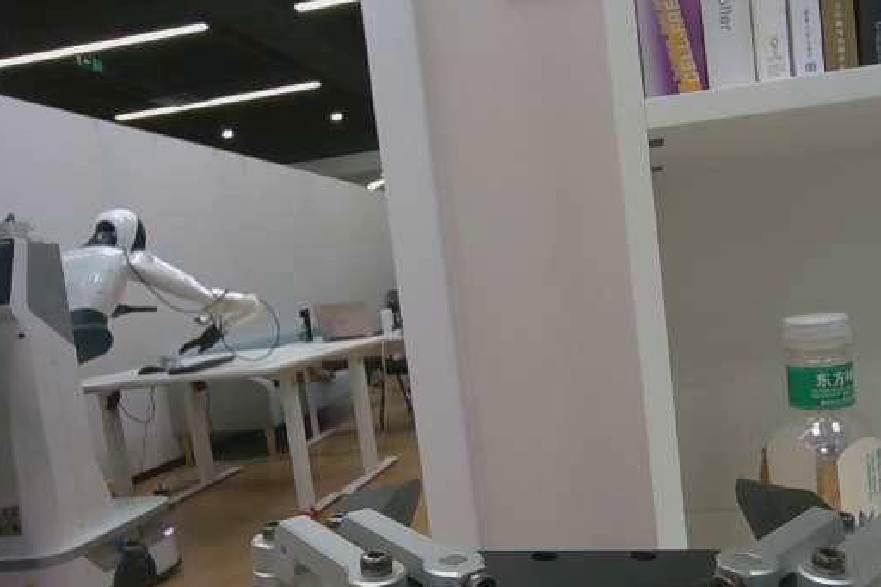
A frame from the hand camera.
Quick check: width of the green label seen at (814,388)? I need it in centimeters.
2.6 cm

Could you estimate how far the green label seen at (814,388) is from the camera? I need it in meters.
0.419 m

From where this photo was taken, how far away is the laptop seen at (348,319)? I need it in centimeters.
432.2 cm

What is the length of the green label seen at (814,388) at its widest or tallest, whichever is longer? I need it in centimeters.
3.9 cm

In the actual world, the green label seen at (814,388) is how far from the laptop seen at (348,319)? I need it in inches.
163.5 in

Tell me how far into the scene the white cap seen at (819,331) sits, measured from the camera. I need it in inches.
16.4 in

